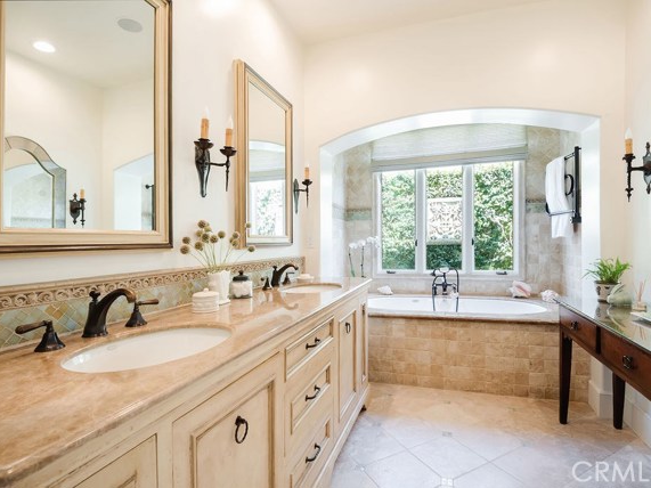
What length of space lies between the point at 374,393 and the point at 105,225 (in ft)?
7.20

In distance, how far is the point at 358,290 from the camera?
2129mm

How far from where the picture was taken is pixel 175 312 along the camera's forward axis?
1342 millimetres

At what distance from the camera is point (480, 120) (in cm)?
262

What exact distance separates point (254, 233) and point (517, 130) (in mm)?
3295

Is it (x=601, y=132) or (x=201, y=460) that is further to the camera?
(x=601, y=132)

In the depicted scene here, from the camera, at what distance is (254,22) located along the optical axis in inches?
83.8

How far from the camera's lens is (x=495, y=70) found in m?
2.37

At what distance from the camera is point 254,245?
2.04 metres

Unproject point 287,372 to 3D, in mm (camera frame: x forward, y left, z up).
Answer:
(1173, 131, -456)

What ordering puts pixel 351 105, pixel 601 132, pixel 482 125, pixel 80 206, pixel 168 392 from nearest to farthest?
pixel 168 392
pixel 80 206
pixel 601 132
pixel 351 105
pixel 482 125

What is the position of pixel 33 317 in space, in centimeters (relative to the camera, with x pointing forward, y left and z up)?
(97, 82, -21)

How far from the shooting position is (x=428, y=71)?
8.28 ft

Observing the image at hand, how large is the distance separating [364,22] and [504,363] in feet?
9.35

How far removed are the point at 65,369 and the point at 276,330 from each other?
52 cm

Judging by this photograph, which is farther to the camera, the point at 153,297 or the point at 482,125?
the point at 482,125

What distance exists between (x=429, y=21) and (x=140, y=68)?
2203mm

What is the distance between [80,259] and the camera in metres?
1.11

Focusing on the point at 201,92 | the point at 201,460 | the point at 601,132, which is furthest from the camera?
the point at 601,132

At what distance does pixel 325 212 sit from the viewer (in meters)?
2.91

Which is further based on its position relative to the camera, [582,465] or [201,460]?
[582,465]

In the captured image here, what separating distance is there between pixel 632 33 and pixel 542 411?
2570 mm

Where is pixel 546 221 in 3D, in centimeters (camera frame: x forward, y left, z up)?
(358, -250, 25)
